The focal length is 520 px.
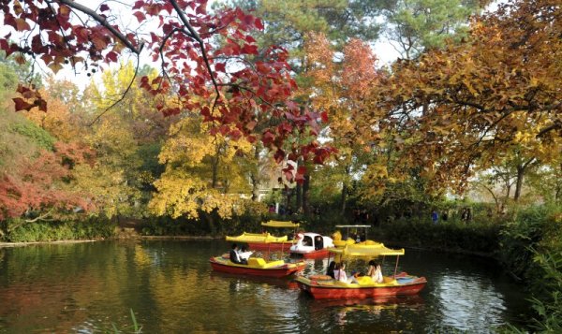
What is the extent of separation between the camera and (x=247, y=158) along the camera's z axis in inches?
1422

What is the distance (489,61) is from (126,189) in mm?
31179

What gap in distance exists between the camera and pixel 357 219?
128ft

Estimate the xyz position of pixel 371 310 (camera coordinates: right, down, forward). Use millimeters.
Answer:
(2959, 4692, 16906)

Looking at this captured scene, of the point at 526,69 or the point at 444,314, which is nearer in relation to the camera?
the point at 526,69

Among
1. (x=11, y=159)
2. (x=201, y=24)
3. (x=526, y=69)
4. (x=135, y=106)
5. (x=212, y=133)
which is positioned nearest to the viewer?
(x=201, y=24)

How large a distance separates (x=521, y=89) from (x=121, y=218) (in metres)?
36.4

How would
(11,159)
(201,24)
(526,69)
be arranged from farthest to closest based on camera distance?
(11,159), (526,69), (201,24)

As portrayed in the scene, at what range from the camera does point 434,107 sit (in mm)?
8039

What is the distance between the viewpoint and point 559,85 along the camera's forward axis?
285 inches

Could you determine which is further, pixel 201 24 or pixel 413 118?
pixel 413 118

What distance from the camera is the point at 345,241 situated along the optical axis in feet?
101

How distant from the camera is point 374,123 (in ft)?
25.5

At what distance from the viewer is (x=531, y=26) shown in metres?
11.8

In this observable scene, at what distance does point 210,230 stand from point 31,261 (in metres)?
14.8

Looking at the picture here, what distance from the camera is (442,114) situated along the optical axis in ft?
24.5

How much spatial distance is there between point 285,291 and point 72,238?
19396 millimetres

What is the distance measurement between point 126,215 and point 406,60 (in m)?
34.5

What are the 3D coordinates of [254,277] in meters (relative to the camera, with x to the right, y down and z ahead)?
(-1.15, 4.76, 22.25)

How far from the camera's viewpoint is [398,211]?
39.3 metres

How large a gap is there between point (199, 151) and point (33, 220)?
10.9 metres

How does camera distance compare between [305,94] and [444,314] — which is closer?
[444,314]

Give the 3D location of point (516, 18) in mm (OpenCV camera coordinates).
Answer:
(5788, -3659, 12688)
